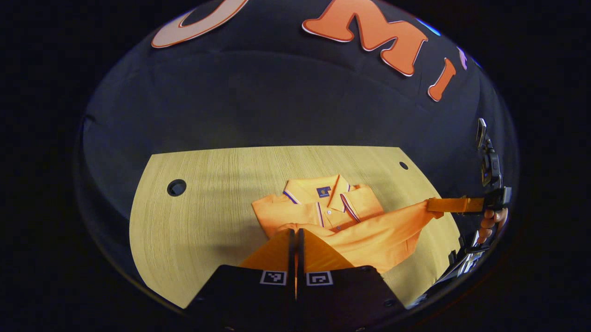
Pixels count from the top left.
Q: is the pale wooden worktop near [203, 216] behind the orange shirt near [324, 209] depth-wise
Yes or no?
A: no
